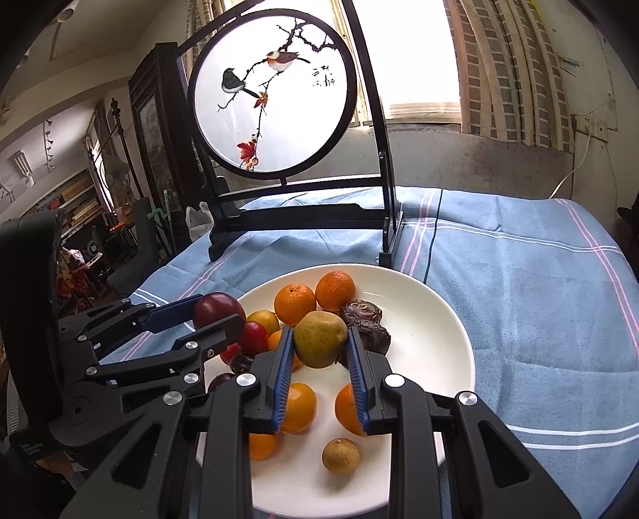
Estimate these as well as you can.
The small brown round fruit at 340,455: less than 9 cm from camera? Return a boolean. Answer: False
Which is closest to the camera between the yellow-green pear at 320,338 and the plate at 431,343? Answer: The yellow-green pear is in front.
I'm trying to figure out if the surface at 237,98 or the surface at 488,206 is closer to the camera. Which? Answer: The surface at 237,98 is the nearer one.
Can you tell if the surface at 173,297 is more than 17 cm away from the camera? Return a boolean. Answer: True
